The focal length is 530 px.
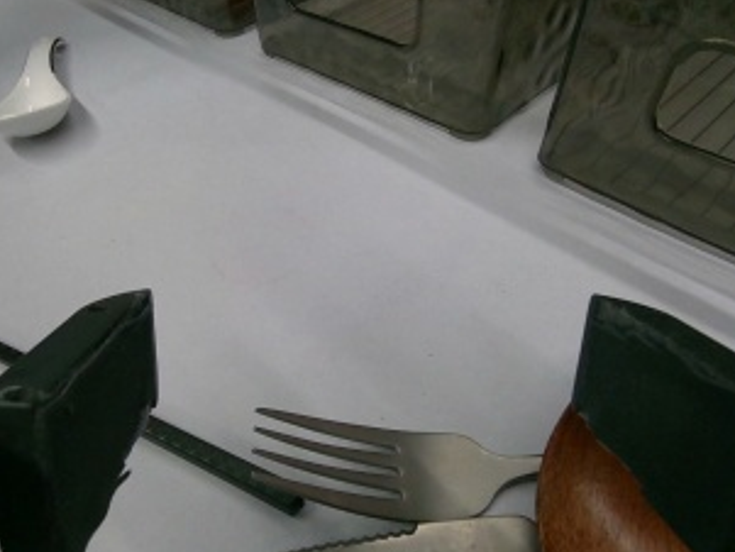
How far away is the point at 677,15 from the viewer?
15.6 cm

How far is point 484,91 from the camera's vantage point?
220 millimetres

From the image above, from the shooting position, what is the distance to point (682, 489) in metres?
0.075

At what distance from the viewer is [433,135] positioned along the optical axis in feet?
0.784

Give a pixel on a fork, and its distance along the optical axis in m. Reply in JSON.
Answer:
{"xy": [435, 475], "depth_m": 0.136}

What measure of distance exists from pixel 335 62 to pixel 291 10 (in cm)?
3.4

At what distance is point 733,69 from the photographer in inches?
10.43

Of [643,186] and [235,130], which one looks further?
[235,130]

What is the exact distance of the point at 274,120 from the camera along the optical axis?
0.251 metres

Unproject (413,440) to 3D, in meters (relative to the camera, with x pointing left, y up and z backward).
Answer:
(-0.012, -0.044, -0.142)

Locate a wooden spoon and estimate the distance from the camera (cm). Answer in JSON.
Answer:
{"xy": [604, 509], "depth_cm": 11.3}

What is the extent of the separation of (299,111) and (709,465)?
0.226 m

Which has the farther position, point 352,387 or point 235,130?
point 235,130

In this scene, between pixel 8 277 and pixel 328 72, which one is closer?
pixel 8 277

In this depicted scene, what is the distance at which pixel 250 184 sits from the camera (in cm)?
22.0

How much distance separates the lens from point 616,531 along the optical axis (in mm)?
110

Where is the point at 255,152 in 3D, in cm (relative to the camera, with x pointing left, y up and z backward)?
(5.1, 5.5, -23.5)

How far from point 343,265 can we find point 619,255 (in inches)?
3.68

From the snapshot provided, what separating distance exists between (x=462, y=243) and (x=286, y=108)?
0.120 meters
